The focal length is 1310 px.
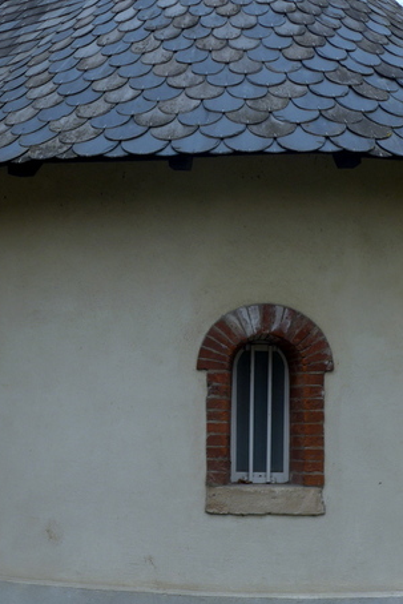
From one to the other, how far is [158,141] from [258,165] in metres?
0.82

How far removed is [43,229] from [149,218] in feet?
2.62

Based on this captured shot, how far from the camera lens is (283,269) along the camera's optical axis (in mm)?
8636

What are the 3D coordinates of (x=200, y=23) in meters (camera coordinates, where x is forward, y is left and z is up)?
(9.01, 0.01, 1.93)

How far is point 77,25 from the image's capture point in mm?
9724

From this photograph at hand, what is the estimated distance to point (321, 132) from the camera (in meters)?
8.10

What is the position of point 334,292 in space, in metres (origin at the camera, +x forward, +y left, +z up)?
(8.67, -0.88, 0.07)

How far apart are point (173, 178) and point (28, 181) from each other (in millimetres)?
1097

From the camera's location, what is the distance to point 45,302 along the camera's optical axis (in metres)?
8.98

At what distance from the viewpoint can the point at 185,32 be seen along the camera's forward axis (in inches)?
354

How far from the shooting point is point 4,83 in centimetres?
950

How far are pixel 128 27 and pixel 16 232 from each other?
167cm

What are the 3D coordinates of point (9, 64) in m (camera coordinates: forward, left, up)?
(9.82, 1.44, 1.79)

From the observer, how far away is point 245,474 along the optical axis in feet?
28.8

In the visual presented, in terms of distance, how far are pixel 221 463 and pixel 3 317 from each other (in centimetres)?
189

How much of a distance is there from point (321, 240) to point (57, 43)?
102 inches

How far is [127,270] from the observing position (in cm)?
877

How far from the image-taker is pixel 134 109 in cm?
848
